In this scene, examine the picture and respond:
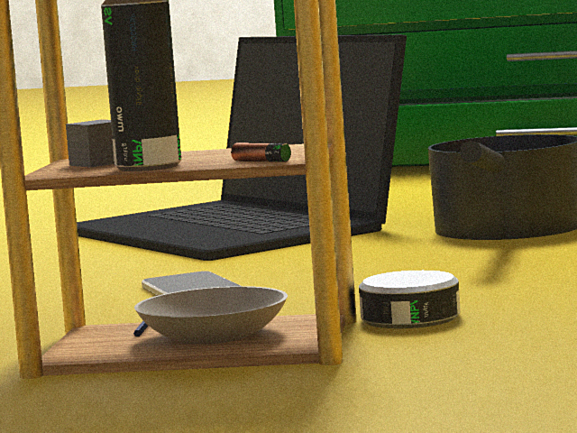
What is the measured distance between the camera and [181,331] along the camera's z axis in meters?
1.38

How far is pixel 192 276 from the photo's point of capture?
1.73m

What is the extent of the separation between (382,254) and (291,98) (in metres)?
0.39

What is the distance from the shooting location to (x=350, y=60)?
2.06 metres

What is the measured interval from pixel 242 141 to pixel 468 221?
45.4 cm

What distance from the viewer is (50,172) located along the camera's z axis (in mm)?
1392

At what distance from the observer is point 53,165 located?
4.746 ft

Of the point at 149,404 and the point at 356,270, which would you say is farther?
the point at 356,270

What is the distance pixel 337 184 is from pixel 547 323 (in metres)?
0.21

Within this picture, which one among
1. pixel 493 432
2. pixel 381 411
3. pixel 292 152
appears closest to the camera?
pixel 493 432

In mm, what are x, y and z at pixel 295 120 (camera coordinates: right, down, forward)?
(8, -118, 2145)

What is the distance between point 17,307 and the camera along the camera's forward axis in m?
1.36

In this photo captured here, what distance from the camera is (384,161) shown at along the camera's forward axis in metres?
1.99

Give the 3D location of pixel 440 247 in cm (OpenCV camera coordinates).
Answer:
(16.1, 3.3, 184.6)

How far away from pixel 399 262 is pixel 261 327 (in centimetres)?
39.2

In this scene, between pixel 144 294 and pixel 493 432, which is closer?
pixel 493 432

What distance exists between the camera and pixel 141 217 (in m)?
2.16

